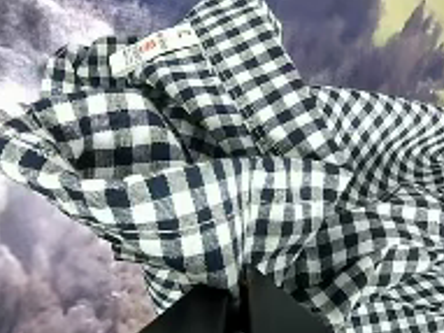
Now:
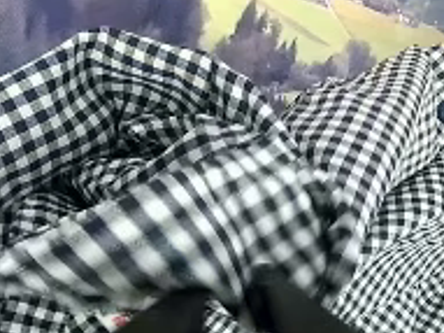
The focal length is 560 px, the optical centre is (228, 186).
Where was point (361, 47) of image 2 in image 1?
out of view
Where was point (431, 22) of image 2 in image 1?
out of view
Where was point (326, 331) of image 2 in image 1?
on the gripper
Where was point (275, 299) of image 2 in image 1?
on the gripper
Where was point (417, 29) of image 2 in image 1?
out of view
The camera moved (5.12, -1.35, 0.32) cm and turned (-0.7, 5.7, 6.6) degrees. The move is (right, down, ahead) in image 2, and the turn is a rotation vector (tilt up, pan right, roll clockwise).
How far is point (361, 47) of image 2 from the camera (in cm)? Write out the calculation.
In image 1: out of view, so can't triangulate
Depth by eye ≈ 44.9 cm
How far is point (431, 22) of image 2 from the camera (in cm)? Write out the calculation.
In image 1: out of view, so can't triangulate
Depth by eye ≈ 48.6 cm
